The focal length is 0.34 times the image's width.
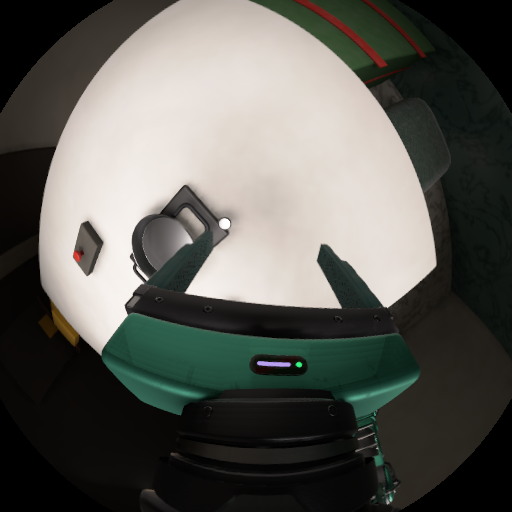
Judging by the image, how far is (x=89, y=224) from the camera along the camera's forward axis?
0.357 meters

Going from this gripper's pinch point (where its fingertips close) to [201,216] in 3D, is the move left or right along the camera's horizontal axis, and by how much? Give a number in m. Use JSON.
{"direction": "left", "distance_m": 0.112}

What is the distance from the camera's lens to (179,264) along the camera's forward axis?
0.124 m

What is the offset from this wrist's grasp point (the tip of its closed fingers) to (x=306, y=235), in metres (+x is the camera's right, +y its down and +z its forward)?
(0.093, -0.032, 0.149)

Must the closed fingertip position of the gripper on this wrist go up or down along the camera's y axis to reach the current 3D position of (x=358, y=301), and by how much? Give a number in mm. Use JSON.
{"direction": "down", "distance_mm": 44}

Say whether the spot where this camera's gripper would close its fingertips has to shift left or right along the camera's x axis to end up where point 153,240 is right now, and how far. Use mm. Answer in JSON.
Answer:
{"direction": "left", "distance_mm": 243}

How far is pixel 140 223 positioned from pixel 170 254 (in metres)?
0.097

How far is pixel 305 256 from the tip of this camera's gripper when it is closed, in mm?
195

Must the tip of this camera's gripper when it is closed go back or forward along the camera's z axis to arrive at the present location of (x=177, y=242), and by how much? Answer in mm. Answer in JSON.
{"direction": "forward", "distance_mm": 142}

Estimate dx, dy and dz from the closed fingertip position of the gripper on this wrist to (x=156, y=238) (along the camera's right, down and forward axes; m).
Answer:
(-0.234, -0.028, 0.140)

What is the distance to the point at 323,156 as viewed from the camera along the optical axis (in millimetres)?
287

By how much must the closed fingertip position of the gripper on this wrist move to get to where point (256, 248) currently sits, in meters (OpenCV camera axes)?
(-0.012, -0.005, 0.167)

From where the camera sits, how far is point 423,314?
4.746 ft

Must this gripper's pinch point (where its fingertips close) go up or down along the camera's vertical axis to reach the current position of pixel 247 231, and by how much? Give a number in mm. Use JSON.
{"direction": "up", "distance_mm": 39}

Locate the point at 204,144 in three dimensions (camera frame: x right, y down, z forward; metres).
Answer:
(-0.101, -0.218, 0.288)

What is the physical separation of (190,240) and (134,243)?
0.458 ft

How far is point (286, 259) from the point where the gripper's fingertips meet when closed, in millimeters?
184

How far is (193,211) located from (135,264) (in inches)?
8.42

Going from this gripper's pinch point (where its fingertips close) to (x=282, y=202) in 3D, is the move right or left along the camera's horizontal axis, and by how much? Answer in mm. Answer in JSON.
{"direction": "right", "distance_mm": 39}

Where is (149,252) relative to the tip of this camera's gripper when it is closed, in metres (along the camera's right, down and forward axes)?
(-0.263, 0.003, 0.156)
